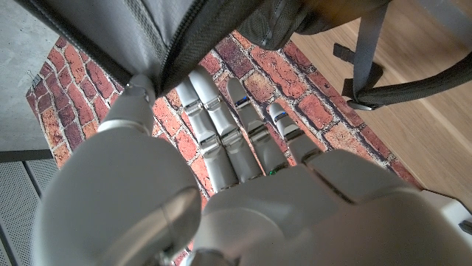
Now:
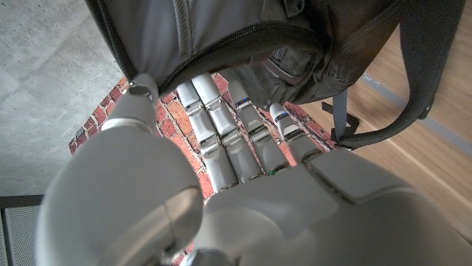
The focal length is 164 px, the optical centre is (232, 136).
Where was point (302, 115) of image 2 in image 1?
[304, 65]
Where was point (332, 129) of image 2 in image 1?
[348, 80]
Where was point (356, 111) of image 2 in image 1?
[383, 54]
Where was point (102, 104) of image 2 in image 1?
[57, 45]
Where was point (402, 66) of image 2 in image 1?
out of view
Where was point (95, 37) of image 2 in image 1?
out of view
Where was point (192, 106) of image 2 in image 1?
moved
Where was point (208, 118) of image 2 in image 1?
moved
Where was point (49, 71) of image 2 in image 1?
out of view
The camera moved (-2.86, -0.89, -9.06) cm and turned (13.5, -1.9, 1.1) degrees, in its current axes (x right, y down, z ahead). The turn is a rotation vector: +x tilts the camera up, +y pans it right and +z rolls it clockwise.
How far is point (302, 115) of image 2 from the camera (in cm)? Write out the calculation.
Same point in image 1: (304, 65)
Lens distortion: small, but non-square pixels can throw off triangulation
Estimated depth: about 56.9 cm
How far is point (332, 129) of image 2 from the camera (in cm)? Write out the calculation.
Same point in image 1: (348, 80)
Lens distortion: small
Without the rotation = (348, 80) rotated by (-13.5, 1.9, -1.1) degrees = (349, 118)
Shift in x = 349 - 332 = 17 px
Pixels from centre = 349 - 232 = 117 px
Depth = (focal length * move right - pixels from centre * move ahead) / shift = (164 * (-2.86) - 117 * (-9.06)) / 17 = (-469.04 - (-1060.02)) / 17 = 590.98 / 17 = 34.8 cm
